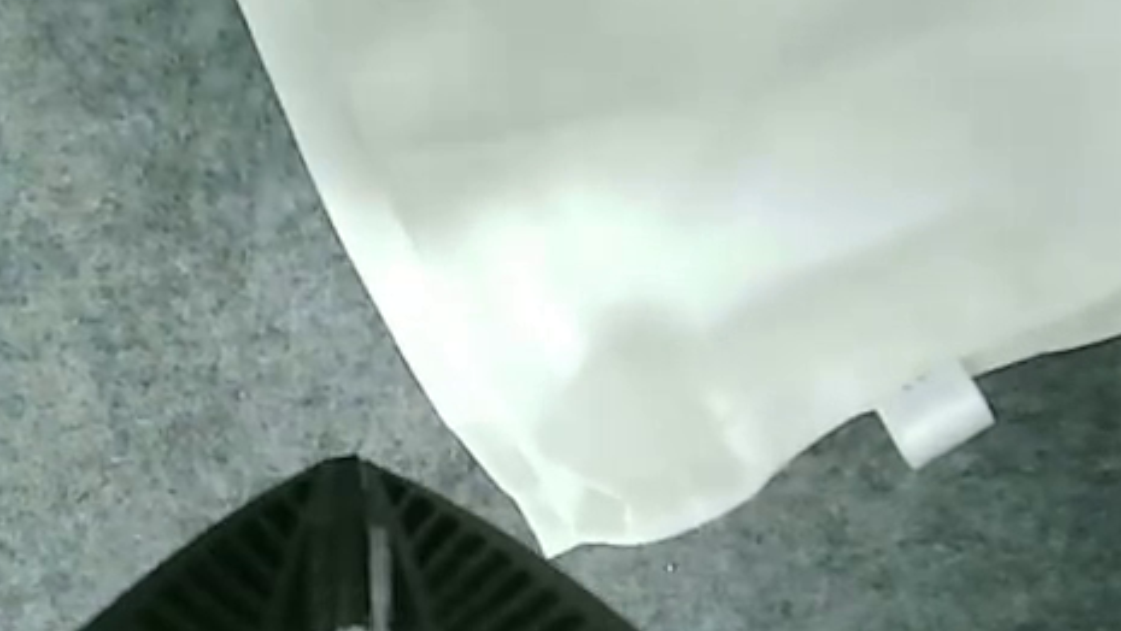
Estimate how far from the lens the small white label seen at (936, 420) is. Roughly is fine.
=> Looking through the camera, the small white label seen at (936, 420) is about 18cm away.
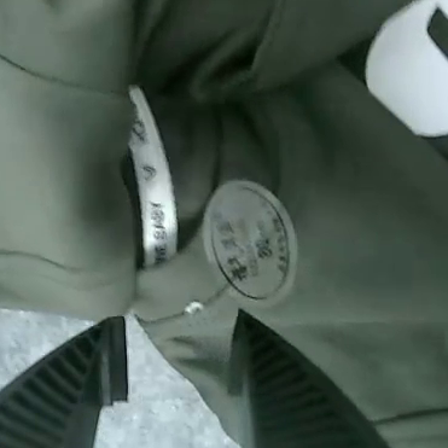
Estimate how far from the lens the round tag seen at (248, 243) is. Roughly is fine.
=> Looking through the camera, the round tag seen at (248, 243) is about 17cm away.
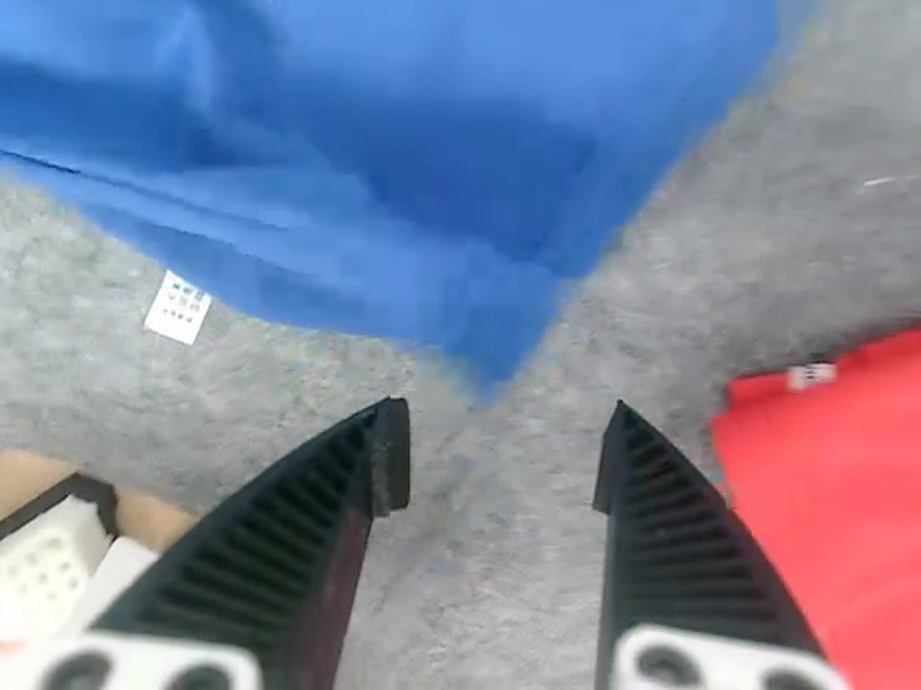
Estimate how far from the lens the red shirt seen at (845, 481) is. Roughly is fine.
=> Looking through the camera, the red shirt seen at (845, 481) is about 20cm away.
